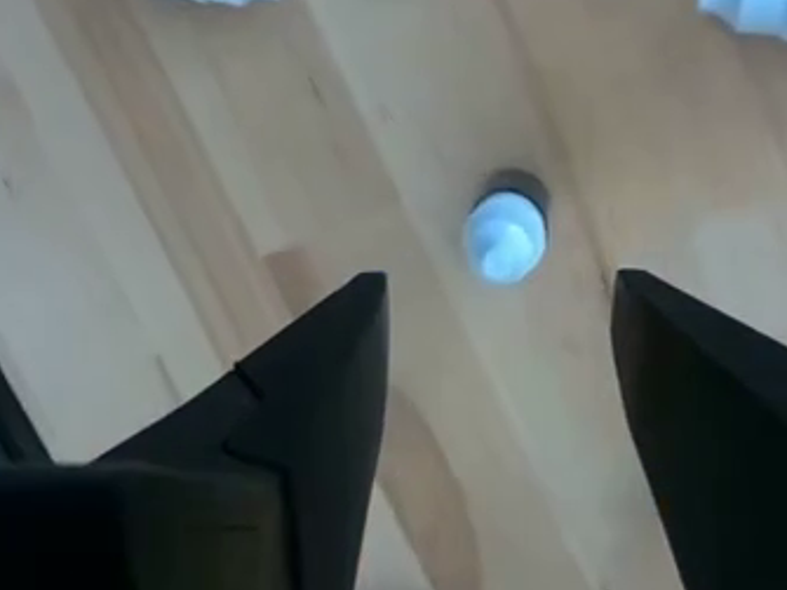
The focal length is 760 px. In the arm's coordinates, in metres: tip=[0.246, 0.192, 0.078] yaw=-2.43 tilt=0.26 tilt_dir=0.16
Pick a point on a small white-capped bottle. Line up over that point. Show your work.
Small white-capped bottle: pixel (503, 229)
Where the gripper would land: (552, 208)
Error right in the picture: about -0.009 m
Error up in the picture: about -0.001 m
Picture right, in the arm's axes = (cos(yaw), sin(yaw)) = (cos(-2.43), sin(-2.43)) = (-0.757, -0.653)
Picture up, in the arm's axes = (-sin(yaw), cos(yaw)) = (0.653, -0.757)
Move = error right * picture right + error up * picture up = -0.009 * (-0.757, -0.653) + (-0.001) * (0.653, -0.757) = (0.006, 0.007) m
Goal = tip + move = (0.246, 0.192) + (0.006, 0.007) = (0.252, 0.199) m
Length of the move = sqrt(0.006^2 + 0.007^2) = 0.009 m
Already lined up (within 0.02 m)? 0.009 < 0.02, so yes
